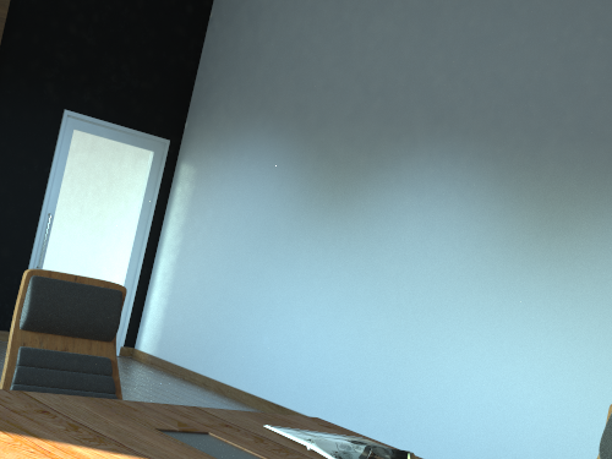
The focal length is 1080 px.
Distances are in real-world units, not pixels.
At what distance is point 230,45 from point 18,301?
7.12 metres

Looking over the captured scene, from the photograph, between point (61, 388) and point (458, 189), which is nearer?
point (61, 388)

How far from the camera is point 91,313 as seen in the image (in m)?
3.67

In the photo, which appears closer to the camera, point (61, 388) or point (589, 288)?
point (61, 388)

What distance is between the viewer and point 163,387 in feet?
30.0

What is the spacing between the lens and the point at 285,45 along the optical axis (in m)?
9.79

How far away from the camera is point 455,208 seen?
808 centimetres

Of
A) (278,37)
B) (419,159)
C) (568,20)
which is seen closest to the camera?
(568,20)

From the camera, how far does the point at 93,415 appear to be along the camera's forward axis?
2.98 m

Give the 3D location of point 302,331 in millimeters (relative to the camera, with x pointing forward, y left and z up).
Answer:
(8983, 26, -844)

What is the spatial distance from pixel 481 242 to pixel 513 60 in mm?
1343

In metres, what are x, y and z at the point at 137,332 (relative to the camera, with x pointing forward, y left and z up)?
(10.61, 1.66, -1.01)

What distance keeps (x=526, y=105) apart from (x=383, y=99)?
1.40 m

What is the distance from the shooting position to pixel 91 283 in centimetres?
369

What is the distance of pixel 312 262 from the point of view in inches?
356

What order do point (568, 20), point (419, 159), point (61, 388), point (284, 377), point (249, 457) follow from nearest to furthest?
1. point (249, 457)
2. point (61, 388)
3. point (568, 20)
4. point (419, 159)
5. point (284, 377)

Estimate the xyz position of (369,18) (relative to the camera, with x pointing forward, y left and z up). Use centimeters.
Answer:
(909, -52, 175)

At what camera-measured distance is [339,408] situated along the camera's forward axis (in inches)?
336

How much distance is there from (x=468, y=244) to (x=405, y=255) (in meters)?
0.59

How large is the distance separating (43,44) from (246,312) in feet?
9.71

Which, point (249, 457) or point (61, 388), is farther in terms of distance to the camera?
point (61, 388)

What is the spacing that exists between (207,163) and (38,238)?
5.71 ft

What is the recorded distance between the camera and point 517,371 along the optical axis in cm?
744
